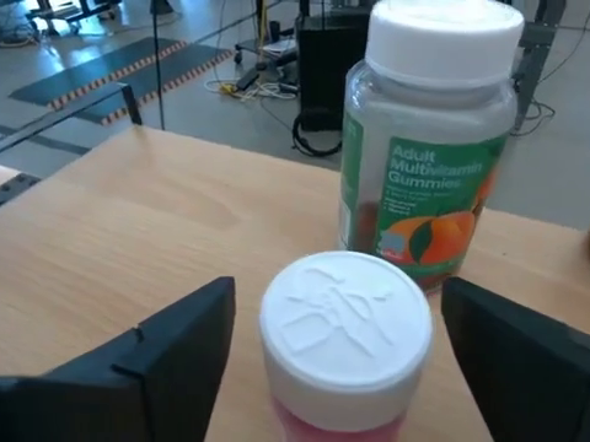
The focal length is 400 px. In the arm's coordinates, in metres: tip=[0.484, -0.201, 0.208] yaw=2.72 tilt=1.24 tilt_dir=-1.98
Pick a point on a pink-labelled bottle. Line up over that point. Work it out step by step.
Pink-labelled bottle: pixel (344, 330)
Going straight down, the gripper lands at: (343, 290)
Error right in the image: about -0.002 m
Error up in the image: about -0.021 m
Image right, in the arm's axes = (cos(yaw), sin(yaw)) = (cos(2.72), sin(2.72)) = (-0.912, 0.409)
Image up, in the arm's axes = (-sin(yaw), cos(yaw)) = (-0.409, -0.912)
Move = error right * image right + error up * image up = -0.002 * (-0.912, 0.409) + (-0.021) * (-0.409, -0.912) = (0.010, 0.018) m
Target = tip + move = (0.484, -0.201) + (0.010, 0.018) = (0.494, -0.183) m
Distance to move = sqrt(0.010^2 + 0.018^2) = 0.021 m
Lined up already (within 0.02 m)? 0.021 >= 0.02, so no
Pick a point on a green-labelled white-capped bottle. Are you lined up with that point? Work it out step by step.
Green-labelled white-capped bottle: pixel (438, 146)
Going straight down, the gripper lands at: (343, 290)
Error right in the image: about 0.034 m
Error up in the image: about 0.046 m
Image right, in the arm's axes = (cos(yaw), sin(yaw)) = (cos(2.72), sin(2.72)) = (-0.912, 0.409)
Image up, in the arm's axes = (-sin(yaw), cos(yaw)) = (-0.409, -0.912)
Move = error right * image right + error up * image up = 0.034 * (-0.912, 0.409) + 0.046 * (-0.409, -0.912) = (-0.050, -0.028) m
Target = tip + move = (0.484, -0.201) + (-0.050, -0.028) = (0.434, -0.229) m
Distance to move = sqrt((-0.050)^2 + (-0.028)^2) = 0.057 m
Lined up (within 0.02 m)? 0.057 >= 0.02, so no
